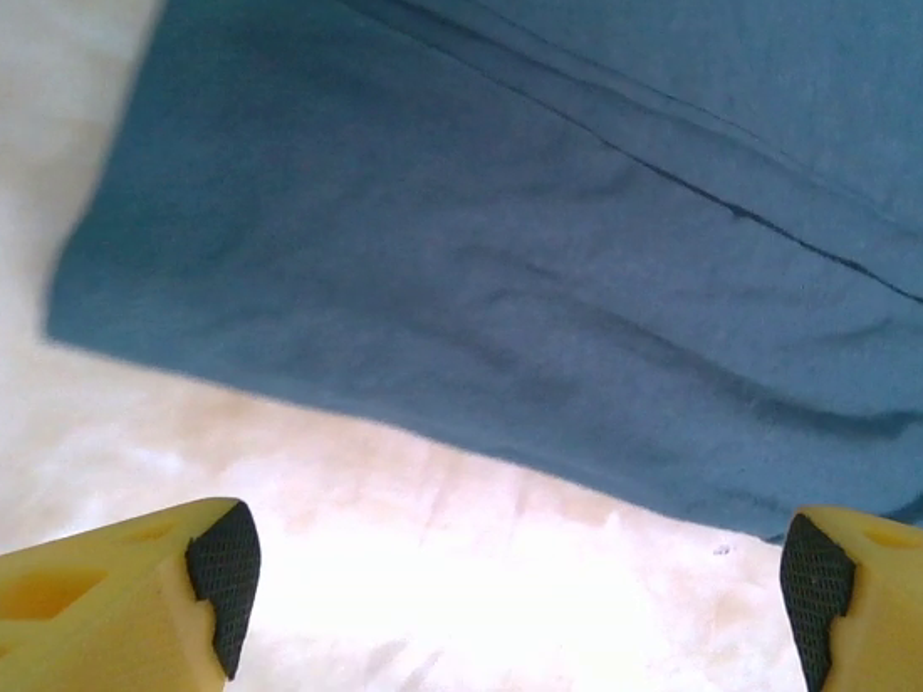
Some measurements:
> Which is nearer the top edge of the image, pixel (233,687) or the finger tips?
The finger tips are nearer the top of the image than pixel (233,687).
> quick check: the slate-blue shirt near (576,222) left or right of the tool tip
From the hand's current position, the slate-blue shirt near (576,222) is to the right.
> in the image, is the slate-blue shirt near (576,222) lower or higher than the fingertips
In the image, the slate-blue shirt near (576,222) appears higher than the fingertips.
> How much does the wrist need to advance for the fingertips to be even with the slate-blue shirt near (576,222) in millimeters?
Ignoring sideways offset, the slate-blue shirt near (576,222) is ahead of the fingertips along the approach axis by 113 mm.
